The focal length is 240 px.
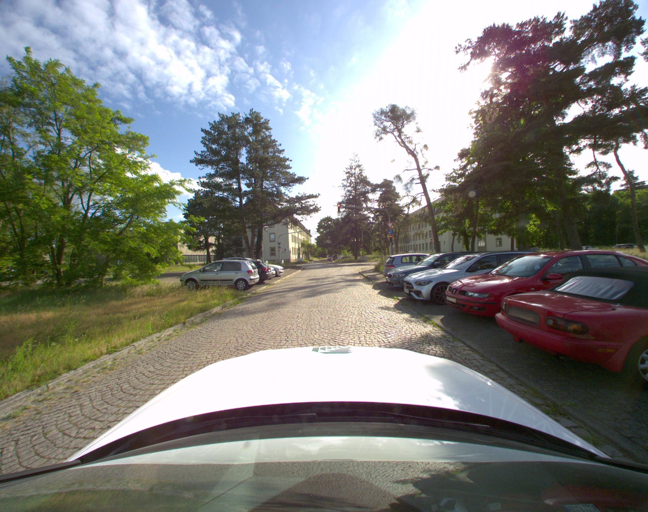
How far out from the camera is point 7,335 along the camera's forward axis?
17.5ft

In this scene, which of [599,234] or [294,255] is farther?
[599,234]

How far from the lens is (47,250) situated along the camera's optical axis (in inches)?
379

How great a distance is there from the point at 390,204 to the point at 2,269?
52775 millimetres

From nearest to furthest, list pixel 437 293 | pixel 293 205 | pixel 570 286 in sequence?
pixel 570 286, pixel 437 293, pixel 293 205

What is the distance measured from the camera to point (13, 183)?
961 cm

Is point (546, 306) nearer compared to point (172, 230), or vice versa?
point (546, 306)

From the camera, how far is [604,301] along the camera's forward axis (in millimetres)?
2948

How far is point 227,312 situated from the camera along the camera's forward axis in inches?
291

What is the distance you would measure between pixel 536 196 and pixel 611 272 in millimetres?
11812

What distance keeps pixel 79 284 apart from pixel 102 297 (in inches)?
63.1

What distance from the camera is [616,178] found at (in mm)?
10741

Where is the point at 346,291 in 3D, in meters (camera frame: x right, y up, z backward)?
(0.76, -1.52, -10.08)

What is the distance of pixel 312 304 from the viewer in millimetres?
7486

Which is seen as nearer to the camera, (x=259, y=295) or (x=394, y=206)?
(x=259, y=295)

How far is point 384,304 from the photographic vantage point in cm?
734

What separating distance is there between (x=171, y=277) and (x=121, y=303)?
42.0 ft

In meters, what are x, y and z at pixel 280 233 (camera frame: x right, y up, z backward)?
(-12.13, 5.36, -61.11)

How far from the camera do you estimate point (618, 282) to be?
3098 millimetres

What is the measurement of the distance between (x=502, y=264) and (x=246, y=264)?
1042cm

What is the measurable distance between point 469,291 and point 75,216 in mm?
16413

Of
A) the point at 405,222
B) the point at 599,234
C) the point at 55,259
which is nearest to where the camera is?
the point at 55,259

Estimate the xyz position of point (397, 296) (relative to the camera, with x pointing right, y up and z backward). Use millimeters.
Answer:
(2500, -1489, -8748)
